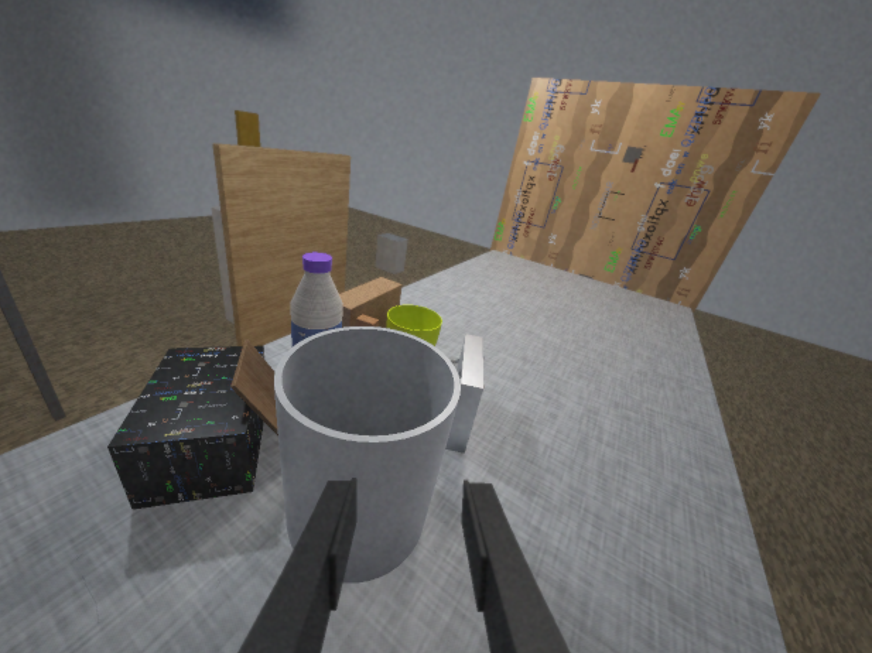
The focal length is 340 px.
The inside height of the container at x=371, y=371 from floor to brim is 5.9 inches.
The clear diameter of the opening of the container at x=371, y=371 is 4.7 inches.
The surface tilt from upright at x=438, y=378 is 1 deg.
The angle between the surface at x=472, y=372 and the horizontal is 0 deg.
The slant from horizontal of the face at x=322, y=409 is 89 deg.
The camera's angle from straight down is 62 deg.
